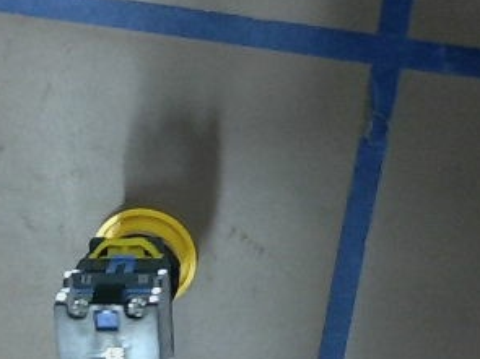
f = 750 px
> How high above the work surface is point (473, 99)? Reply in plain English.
It's 0.0cm up.
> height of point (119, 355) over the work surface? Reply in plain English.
It's 7.5cm up.
